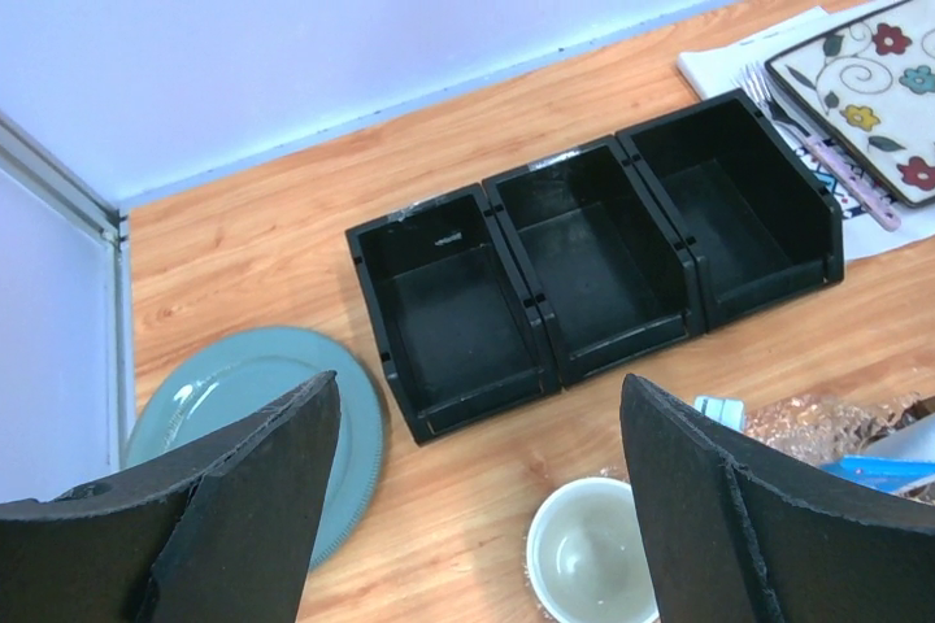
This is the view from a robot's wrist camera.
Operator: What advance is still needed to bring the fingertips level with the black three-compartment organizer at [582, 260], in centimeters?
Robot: 28 centimeters.
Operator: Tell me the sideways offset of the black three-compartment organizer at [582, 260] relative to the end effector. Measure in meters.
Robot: Right by 0.09 meters.
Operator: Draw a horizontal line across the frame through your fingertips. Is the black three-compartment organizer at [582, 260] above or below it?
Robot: Above.
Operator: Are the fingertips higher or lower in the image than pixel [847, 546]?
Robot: Higher.
